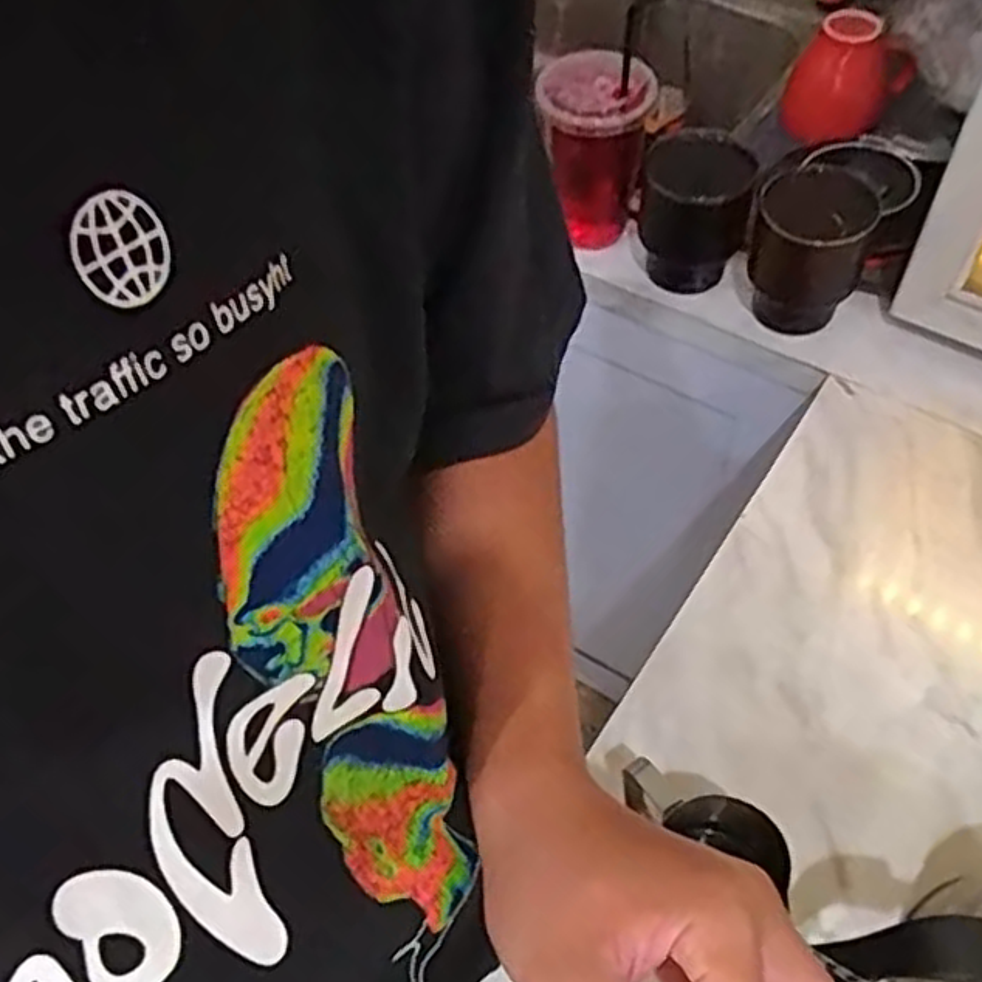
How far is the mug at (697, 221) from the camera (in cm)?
72.9
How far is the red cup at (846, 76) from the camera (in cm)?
80.0
